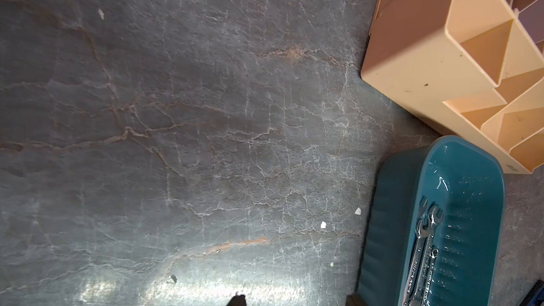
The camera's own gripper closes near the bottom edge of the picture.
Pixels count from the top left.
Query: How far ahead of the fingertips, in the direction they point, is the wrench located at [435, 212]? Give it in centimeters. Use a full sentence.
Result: In the gripper's forward direction, the gap from the tips to the wrench located at [435, 212] measures 18.5 cm.
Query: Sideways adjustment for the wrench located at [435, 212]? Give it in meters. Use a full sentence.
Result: To line the gripper up with the wrench located at [435, 212], it needs to move 0.195 m right.
